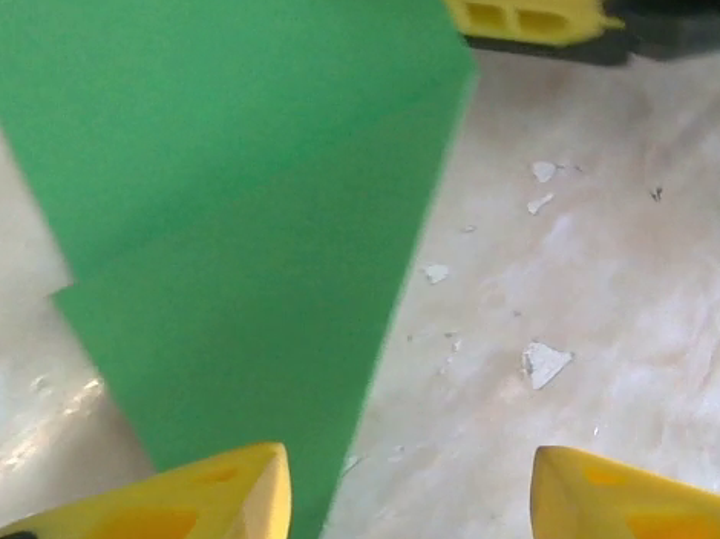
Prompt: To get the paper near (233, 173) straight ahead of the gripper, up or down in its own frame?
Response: up

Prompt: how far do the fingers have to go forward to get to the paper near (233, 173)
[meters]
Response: 0.058

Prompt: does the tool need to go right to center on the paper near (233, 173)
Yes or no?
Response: no

